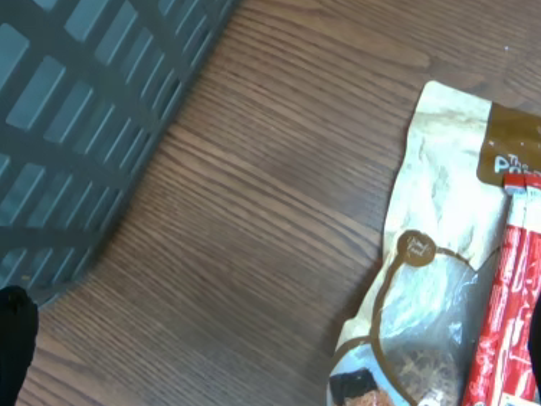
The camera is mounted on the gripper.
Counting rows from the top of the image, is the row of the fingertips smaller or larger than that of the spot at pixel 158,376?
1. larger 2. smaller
2
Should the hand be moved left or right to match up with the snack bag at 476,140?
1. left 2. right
2
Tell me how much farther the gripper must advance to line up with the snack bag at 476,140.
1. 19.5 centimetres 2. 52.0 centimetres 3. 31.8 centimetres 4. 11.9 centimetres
1
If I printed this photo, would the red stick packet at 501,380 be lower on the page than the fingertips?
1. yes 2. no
1
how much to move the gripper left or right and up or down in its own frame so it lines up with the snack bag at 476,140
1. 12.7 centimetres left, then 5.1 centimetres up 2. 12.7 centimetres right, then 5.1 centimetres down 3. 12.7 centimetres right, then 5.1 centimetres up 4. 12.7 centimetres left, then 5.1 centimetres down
2
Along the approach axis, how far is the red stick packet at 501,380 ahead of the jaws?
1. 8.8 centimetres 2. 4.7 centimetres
1
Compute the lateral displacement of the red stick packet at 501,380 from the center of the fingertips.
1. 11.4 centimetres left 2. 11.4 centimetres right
2
